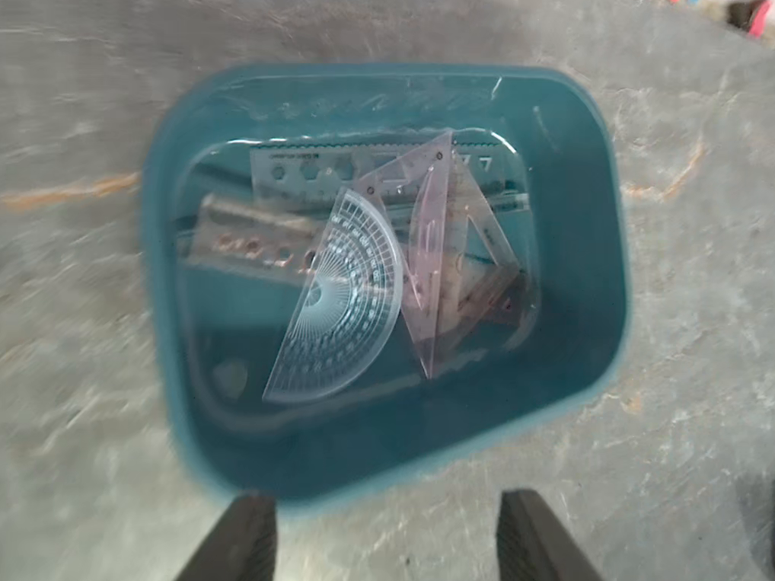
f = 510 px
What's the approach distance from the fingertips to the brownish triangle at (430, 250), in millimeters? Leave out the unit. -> 205
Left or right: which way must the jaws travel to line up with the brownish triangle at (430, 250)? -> right
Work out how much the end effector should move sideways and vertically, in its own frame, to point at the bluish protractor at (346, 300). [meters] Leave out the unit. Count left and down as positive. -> (+0.016, +0.072)
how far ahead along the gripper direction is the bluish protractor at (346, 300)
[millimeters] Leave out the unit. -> 171
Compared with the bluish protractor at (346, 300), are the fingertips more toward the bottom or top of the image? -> bottom
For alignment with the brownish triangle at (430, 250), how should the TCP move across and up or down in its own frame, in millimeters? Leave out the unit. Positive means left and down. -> (-33, +62)
